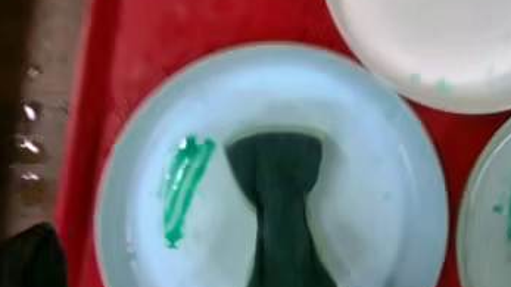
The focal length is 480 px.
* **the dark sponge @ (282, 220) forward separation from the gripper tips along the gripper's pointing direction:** 11.5 cm.
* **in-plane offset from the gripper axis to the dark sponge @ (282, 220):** 1.0 cm left, then 9.7 cm down.
